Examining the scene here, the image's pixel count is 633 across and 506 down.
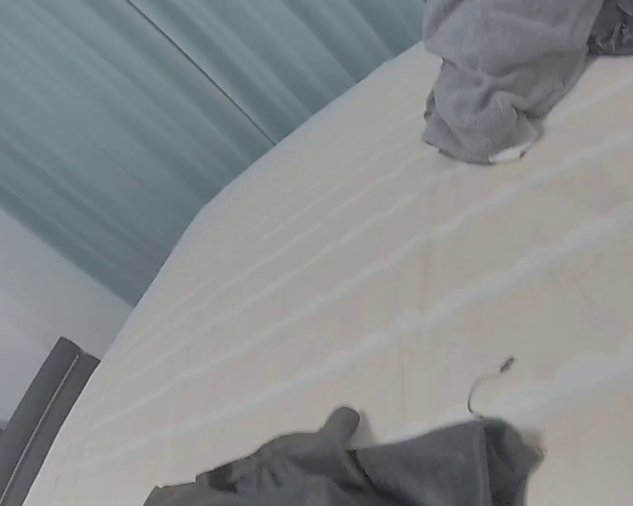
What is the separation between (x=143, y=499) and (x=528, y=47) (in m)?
0.523

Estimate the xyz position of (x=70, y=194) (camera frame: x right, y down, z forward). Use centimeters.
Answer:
(-135.9, -38.6, 203.6)

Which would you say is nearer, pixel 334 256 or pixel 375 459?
pixel 375 459

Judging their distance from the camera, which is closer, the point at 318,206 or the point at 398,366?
the point at 398,366

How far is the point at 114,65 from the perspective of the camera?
1.569m

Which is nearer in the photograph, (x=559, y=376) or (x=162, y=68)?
(x=559, y=376)

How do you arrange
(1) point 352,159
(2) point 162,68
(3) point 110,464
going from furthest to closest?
1. (2) point 162,68
2. (1) point 352,159
3. (3) point 110,464

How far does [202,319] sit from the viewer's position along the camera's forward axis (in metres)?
0.519

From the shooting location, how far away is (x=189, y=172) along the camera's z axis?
1.849 metres

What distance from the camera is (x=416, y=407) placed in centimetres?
17.4

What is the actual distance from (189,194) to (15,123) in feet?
3.476

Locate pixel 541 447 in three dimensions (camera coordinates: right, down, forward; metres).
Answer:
(0.087, 0.069, 0.120)

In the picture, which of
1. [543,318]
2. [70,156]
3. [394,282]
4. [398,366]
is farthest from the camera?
[70,156]

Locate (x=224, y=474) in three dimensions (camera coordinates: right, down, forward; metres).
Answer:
(-0.060, 0.134, 0.211)

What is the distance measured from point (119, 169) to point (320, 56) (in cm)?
112.0

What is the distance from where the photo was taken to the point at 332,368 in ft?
0.799

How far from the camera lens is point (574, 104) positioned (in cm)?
28.5

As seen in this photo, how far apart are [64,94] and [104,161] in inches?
14.91

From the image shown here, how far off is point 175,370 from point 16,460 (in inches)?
79.44

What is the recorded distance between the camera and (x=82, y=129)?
70.06 inches

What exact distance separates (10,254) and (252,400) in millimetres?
2612

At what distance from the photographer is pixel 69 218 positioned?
2159 millimetres

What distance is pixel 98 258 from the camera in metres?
2.333
